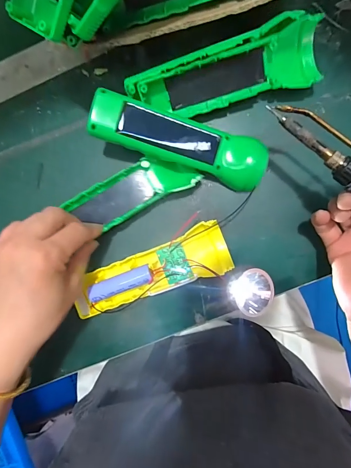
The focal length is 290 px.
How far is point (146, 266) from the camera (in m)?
0.272
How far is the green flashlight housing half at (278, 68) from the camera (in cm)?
26.9
